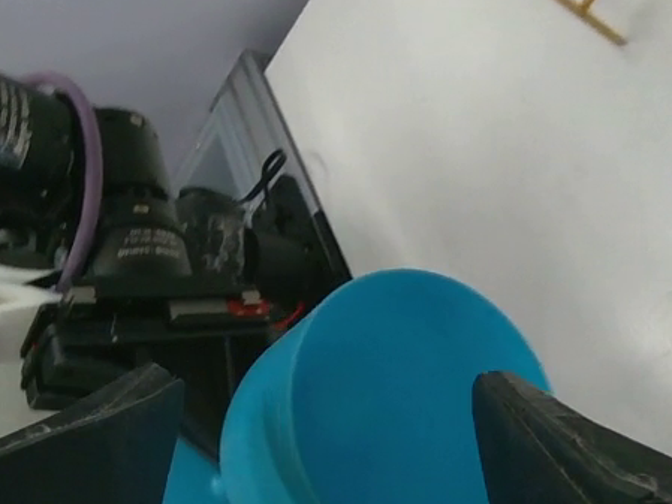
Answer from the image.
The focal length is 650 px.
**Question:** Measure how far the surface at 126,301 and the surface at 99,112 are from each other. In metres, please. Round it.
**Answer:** Approx. 0.11 m

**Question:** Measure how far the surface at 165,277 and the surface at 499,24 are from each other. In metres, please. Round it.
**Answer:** Approx. 0.31 m

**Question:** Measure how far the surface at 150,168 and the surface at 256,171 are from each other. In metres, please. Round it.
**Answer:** Approx. 0.35 m

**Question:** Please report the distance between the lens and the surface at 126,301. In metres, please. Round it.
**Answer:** Approx. 0.27 m

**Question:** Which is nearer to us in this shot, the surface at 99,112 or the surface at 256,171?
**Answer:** The surface at 99,112

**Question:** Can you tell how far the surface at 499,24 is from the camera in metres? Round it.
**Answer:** Approx. 0.46 m

